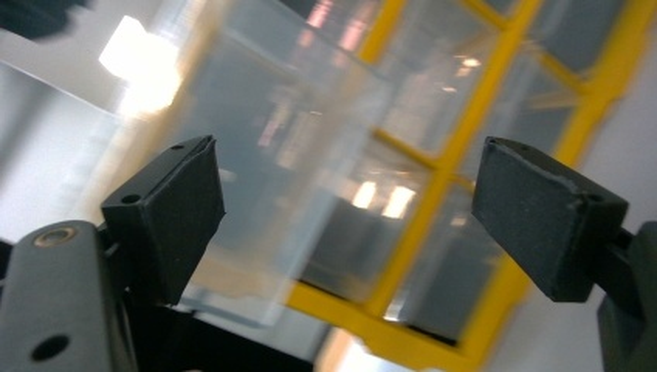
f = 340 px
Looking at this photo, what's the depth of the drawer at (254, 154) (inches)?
8.7in
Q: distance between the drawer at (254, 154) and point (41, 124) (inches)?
76.2in
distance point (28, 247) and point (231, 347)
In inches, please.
46.8in
